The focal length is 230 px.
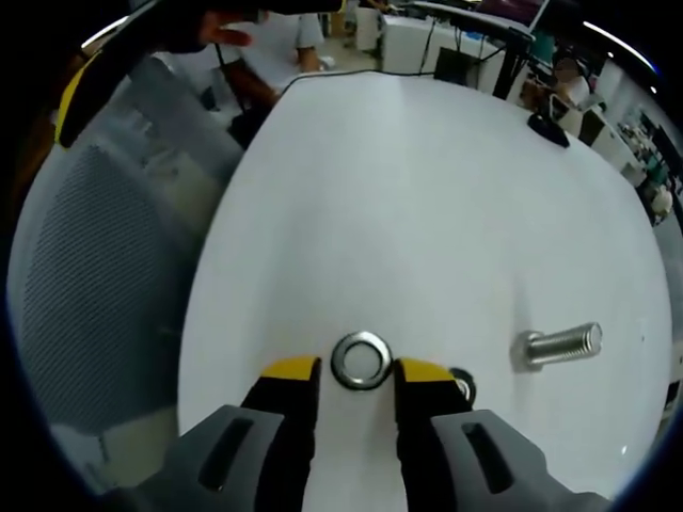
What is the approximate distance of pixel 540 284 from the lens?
13.6 cm

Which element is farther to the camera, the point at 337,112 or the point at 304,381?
the point at 337,112

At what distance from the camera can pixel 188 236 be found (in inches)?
6.26

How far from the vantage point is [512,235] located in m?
0.155

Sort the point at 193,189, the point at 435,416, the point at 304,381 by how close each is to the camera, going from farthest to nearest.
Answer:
the point at 193,189, the point at 304,381, the point at 435,416

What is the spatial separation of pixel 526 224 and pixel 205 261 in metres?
0.276

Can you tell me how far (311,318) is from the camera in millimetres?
132

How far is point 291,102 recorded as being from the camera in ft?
0.807

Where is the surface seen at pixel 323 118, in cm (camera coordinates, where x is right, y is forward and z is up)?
(-3.0, 22.2, 16.2)

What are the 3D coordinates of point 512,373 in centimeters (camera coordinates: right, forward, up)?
(11.1, 11.0, -7.8)

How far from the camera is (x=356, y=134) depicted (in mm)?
206

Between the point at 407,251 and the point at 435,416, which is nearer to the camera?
the point at 435,416

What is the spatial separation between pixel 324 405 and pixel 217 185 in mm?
212

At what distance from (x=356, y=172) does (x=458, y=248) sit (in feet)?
0.336

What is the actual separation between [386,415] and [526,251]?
6.54 inches

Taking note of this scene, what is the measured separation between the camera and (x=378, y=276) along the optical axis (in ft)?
0.467

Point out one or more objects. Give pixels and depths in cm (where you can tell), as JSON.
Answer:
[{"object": "tabletop", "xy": [426, 192], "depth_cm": 17.2}, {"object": "bolt", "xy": [557, 345]}, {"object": "smaller washer", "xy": [460, 381]}]

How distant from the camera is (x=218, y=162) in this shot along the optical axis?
0.187m
